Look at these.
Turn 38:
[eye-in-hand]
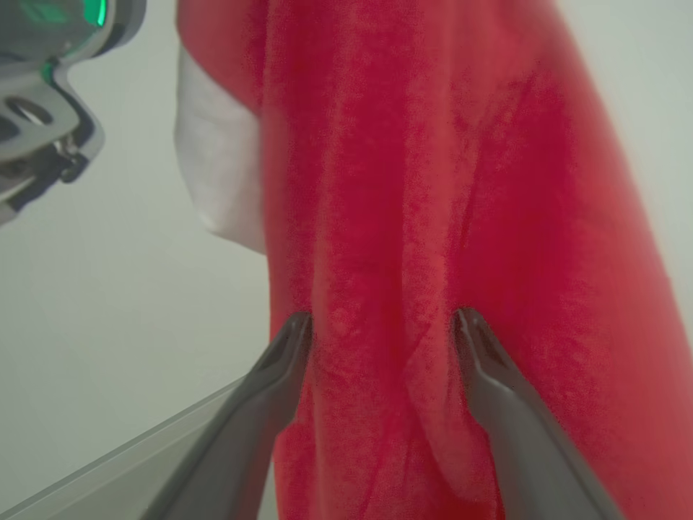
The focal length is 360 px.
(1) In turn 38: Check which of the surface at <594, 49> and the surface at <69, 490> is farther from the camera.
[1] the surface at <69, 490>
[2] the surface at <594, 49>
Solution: [1]
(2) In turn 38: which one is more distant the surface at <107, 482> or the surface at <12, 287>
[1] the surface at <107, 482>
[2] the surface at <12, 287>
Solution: [1]
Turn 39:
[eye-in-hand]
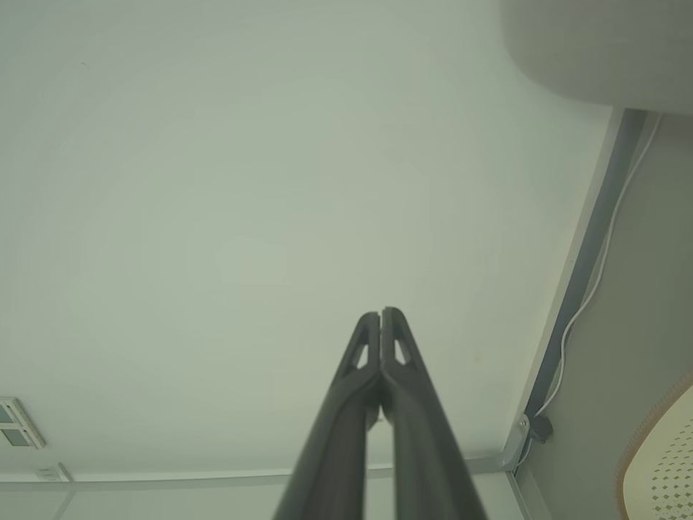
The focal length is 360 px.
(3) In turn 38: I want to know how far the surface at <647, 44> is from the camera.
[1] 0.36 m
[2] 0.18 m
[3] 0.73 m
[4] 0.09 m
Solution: [1]
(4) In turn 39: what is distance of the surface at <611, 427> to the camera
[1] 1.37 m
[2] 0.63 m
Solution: [2]
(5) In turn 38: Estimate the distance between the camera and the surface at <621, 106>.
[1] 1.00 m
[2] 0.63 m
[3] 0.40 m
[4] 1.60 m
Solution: [3]
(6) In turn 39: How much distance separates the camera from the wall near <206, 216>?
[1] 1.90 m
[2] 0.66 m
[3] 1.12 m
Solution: [2]
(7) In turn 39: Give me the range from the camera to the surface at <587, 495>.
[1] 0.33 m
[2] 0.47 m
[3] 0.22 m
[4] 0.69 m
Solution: [4]
